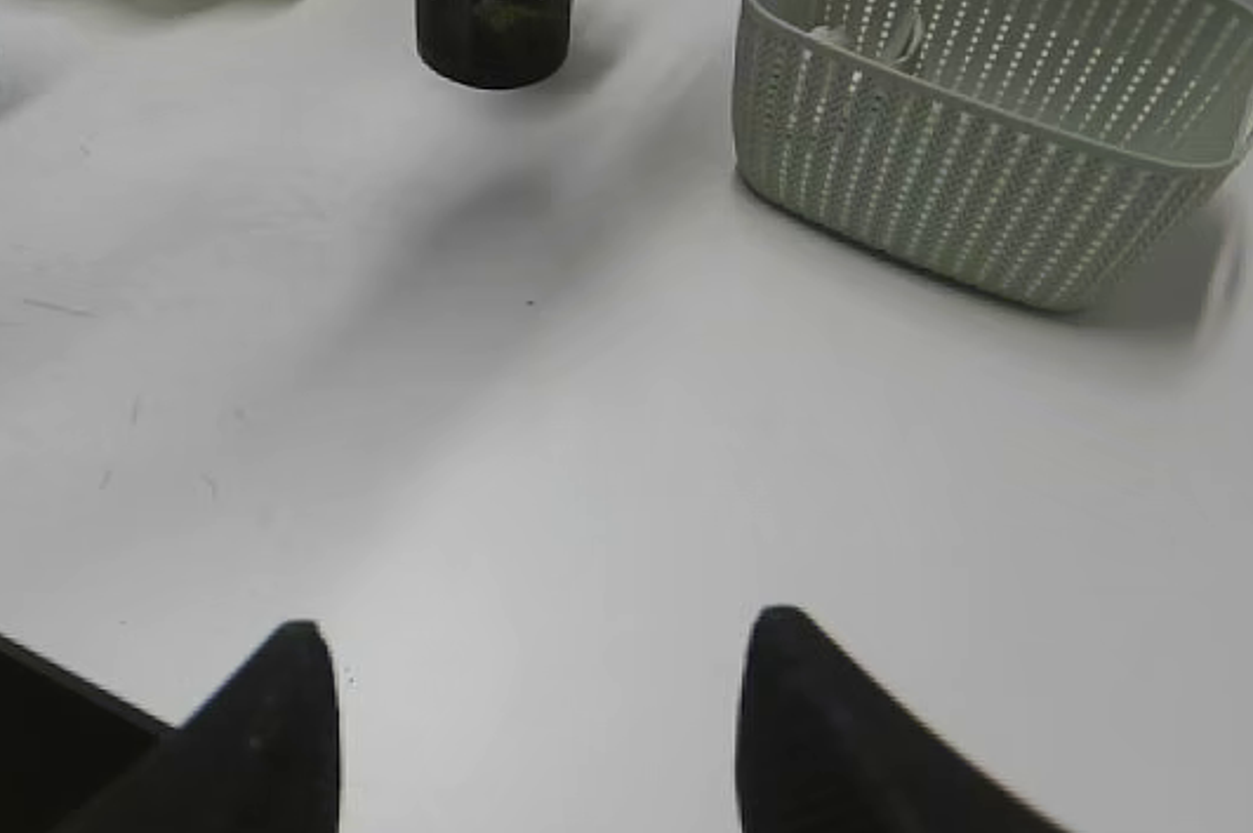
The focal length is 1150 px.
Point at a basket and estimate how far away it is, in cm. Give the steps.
Position in the image: (999, 114)
Endpoints: (743, 14), (1221, 182)
Size in the image = sqrt((1221 - 743)^2 + (182 - 14)^2) = 507 px
Real size: about 18.7 cm
Depth = focal length * real size / size in the image = 1150 * 18.7 / 507 = 42.4 cm
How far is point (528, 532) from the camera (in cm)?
40.5
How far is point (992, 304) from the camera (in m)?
0.49
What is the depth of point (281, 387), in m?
0.44
